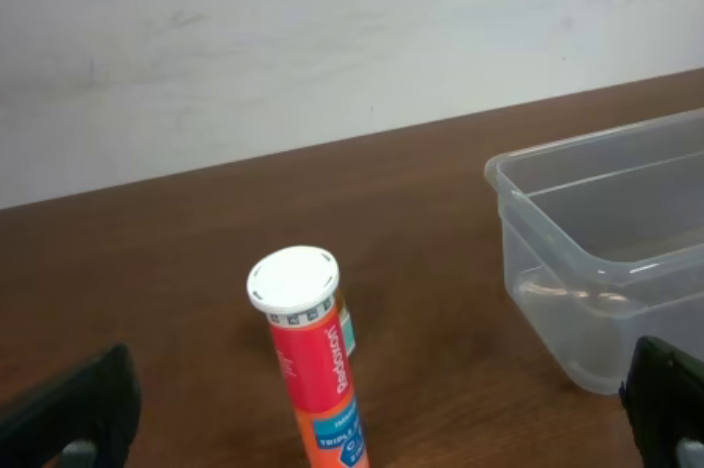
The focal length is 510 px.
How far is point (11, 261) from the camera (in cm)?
47.7
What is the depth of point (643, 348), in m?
0.090
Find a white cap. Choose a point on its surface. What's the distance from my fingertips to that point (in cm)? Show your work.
Where the fingertips would meet: at (381, 368), depth ≈ 9.5 cm
White cap: at (294, 278), depth ≈ 18.3 cm
Ahead = object depth − fingertip depth = 18.3 − 9.5 = 8.8 cm
Right of the fingertips ≈ -3.2 cm
Down from the fingertips ≈ -0.1 cm
Total distance = √(ahead² + right² + down²) = √(8.8² + (-3.2)² + (-0.1)²) = 9.4 cm
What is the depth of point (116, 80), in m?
0.547
